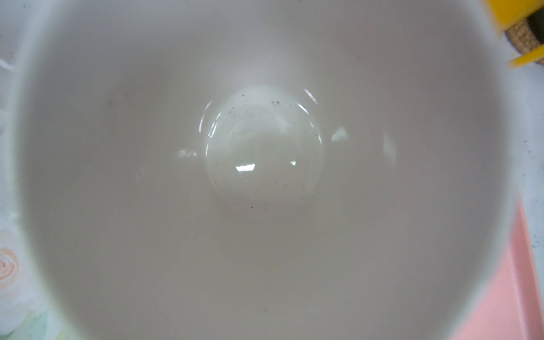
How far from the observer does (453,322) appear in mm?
60

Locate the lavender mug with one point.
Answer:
(265,147)

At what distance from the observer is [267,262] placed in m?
0.114

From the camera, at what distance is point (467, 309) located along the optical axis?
60 mm
